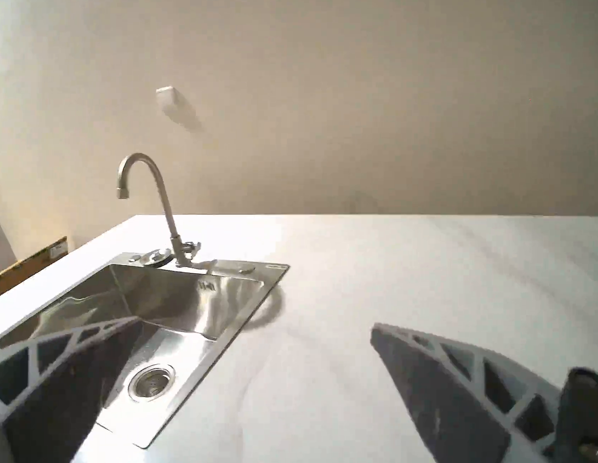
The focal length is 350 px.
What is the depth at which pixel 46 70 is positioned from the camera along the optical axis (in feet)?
4.419

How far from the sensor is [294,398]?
1.414ft

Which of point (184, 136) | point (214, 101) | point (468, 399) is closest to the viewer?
point (468, 399)

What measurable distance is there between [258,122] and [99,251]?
2.204 ft

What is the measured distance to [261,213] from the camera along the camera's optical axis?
132.5 centimetres

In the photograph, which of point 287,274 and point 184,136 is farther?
point 184,136

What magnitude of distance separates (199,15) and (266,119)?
411 millimetres

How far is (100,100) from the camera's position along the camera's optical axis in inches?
52.29

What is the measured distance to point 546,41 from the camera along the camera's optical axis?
2.664 feet

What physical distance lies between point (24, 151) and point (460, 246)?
6.951ft

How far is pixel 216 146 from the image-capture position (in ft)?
4.123

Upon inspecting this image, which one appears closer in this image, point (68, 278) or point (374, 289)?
point (374, 289)

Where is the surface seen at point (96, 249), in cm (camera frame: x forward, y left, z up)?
(99.3, 62.4, -5.8)

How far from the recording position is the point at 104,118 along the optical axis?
1.362 m

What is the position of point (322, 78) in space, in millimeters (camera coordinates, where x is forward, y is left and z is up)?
(1040, -79, 466)

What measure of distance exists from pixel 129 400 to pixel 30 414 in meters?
0.481

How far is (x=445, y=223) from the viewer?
0.806 m

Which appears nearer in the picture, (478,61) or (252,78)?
(478,61)

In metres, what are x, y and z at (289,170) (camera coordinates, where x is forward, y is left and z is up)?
(1.210, 0.026, 0.214)

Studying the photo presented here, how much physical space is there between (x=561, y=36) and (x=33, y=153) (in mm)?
2266

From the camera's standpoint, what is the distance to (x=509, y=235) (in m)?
0.711

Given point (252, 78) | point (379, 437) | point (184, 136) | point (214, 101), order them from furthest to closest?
point (184, 136)
point (214, 101)
point (252, 78)
point (379, 437)

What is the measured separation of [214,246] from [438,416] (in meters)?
0.843
